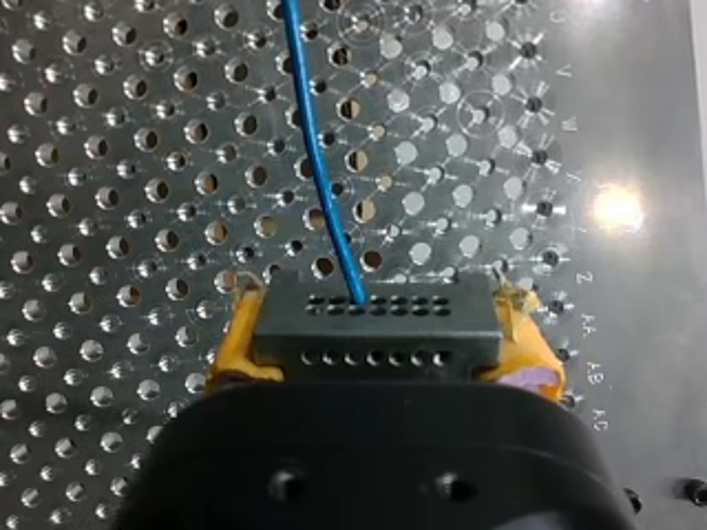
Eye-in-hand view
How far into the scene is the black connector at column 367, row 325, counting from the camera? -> Estimated at 11.5 cm.
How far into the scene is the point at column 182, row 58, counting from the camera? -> Estimated at 26.0 cm.
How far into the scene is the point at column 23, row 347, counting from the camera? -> Estimated at 28.0 cm.
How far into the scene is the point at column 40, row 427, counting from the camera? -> Estimated at 28.6 cm.
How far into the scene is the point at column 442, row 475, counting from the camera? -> Estimated at 7.4 cm.
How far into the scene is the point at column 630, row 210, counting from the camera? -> Estimated at 25.8 cm.
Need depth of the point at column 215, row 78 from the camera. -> Depth: 26.0 cm.
